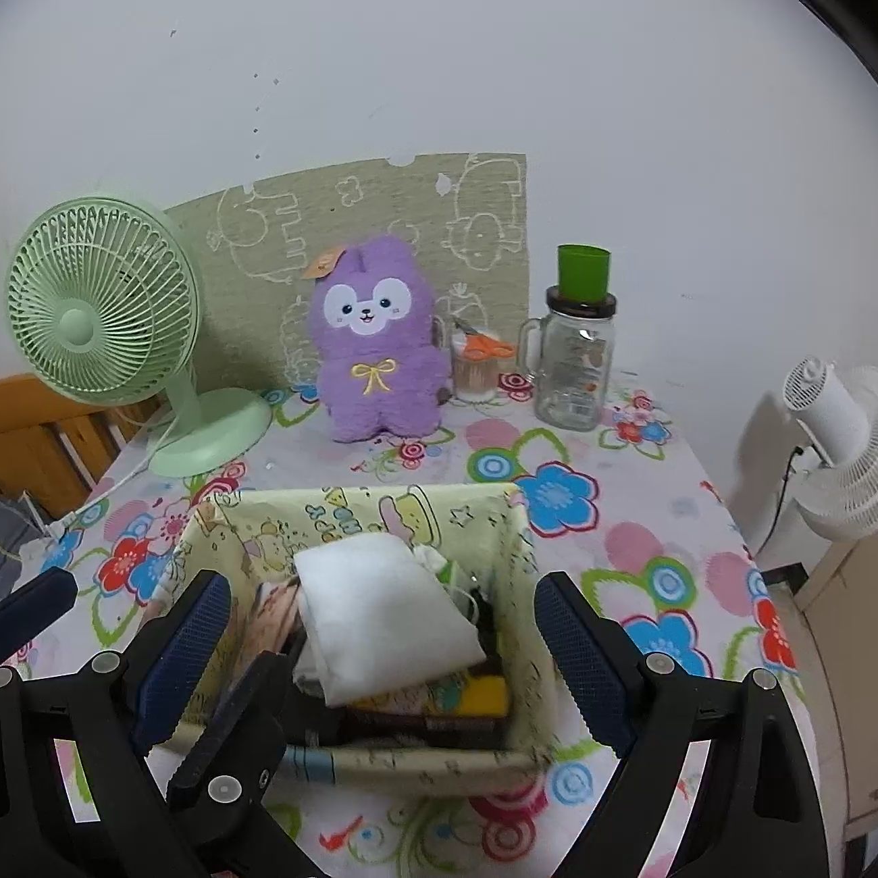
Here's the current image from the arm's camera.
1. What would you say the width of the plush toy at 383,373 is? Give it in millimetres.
120 millimetres
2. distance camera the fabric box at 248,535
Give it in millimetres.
266 millimetres
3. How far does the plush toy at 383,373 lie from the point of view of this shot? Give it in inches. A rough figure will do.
16 inches
